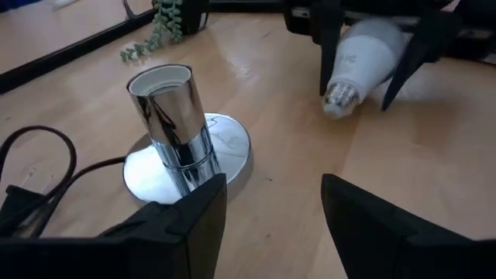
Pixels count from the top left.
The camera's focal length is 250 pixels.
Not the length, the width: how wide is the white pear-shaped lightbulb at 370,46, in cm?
4.3

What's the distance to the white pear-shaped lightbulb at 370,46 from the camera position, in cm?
19.8

